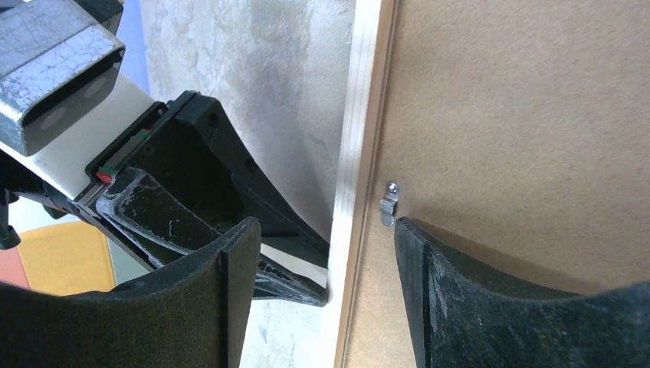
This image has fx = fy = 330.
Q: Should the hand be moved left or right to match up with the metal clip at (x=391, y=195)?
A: Right
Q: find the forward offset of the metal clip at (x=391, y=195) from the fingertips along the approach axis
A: 1.3 centimeters
